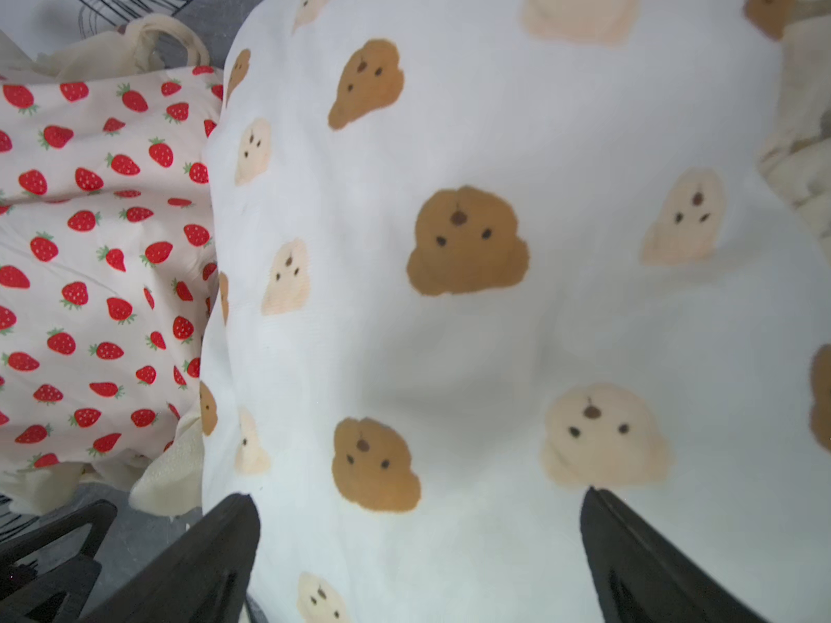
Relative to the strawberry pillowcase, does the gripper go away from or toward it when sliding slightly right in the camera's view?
Away from.
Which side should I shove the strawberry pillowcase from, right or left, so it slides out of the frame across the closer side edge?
Right.
